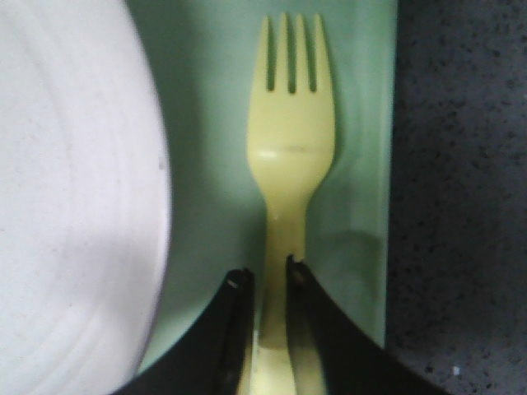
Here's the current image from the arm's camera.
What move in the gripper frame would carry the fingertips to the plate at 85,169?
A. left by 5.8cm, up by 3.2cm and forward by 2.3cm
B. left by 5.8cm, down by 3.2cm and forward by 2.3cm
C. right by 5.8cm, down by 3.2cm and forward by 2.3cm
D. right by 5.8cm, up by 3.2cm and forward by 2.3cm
A
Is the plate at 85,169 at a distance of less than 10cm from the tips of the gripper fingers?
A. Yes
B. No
A
